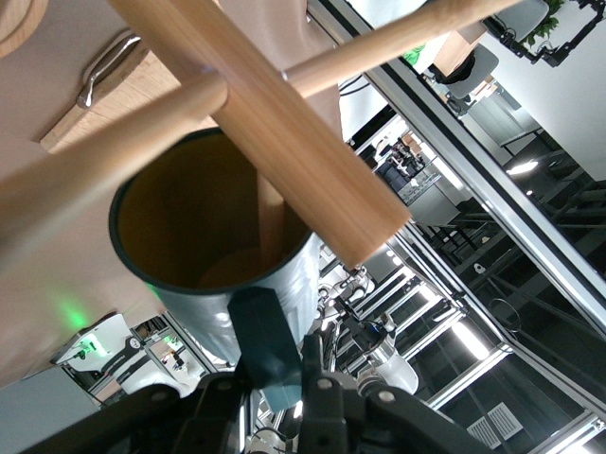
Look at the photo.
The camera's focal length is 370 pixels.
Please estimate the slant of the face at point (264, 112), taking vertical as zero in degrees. 0
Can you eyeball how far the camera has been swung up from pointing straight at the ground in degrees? 86
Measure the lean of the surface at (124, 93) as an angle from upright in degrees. 89
